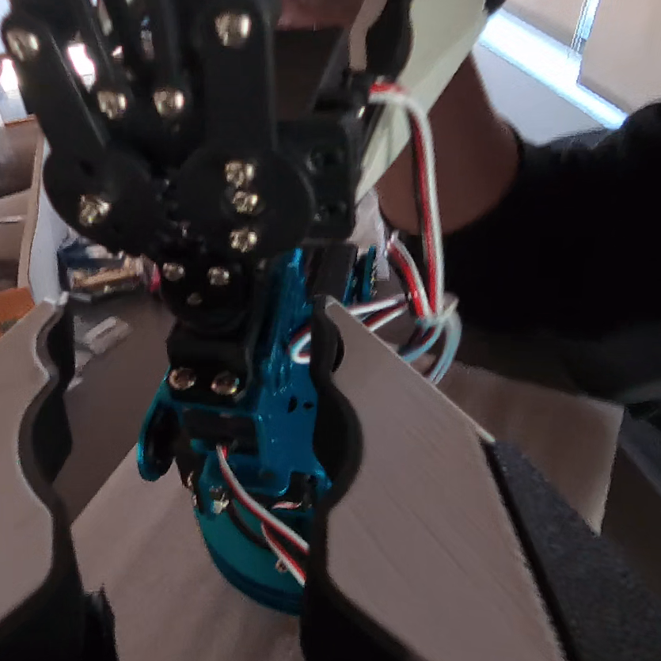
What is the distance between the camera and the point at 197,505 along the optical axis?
18.0 cm

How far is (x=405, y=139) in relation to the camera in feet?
0.543

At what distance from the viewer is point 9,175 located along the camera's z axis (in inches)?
24.44

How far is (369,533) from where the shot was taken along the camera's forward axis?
7.9 centimetres

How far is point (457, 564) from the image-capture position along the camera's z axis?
0.077 meters

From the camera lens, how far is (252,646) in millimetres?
328

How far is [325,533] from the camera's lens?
0.078 m
